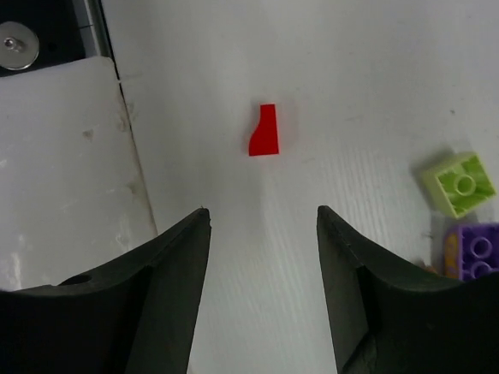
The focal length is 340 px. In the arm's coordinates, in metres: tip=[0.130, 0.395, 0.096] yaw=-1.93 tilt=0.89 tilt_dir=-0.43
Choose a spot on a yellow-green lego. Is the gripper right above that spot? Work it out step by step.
Yellow-green lego: at (459, 185)
Spot straight below the gripper: (258, 200)
Offset right in the picture ≈ 0.129 m
Offset up in the picture ≈ 0.010 m
Picture right, in the arm's axes = (cos(yaw), sin(yaw)) = (cos(-1.93), sin(-1.93)) = (-0.352, -0.936)
Picture up, in the arm's axes = (-sin(yaw), cos(yaw)) = (0.936, -0.352)
Move = offset right × picture right + offset up × picture up = 0.129 × (-0.352, -0.936) + 0.010 × (0.936, -0.352) = (-0.036, -0.124) m
Target = tip + move = (0.130, 0.395) + (-0.036, -0.124) = (0.094, 0.271) m
Length of the move = √((-0.036)² + (-0.124)²) = 0.129 m
Lined up (within 0.02 m)? 0.129 ≥ 0.02, so no
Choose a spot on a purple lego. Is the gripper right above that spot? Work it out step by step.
Purple lego: at (474, 246)
Spot straight below the gripper: (258, 200)
Offset right in the picture ≈ 0.138 m
Offset up in the picture ≈ -0.030 m
Picture right, in the arm's axes = (cos(yaw), sin(yaw)) = (cos(-1.93), sin(-1.93)) = (-0.352, -0.936)
Picture up, in the arm's axes = (-sin(yaw), cos(yaw)) = (0.936, -0.352)
Move = offset right × picture right + offset up × picture up = 0.138 × (-0.352, -0.936) + (-0.030) × (0.936, -0.352) = (-0.077, -0.119) m
Target = tip + move = (0.130, 0.395) + (-0.077, -0.119) = (0.053, 0.276) m
Length of the move = √((-0.077)² + (-0.119)²) = 0.142 m
Lined up (within 0.02 m)? 0.142 ≥ 0.02, so no
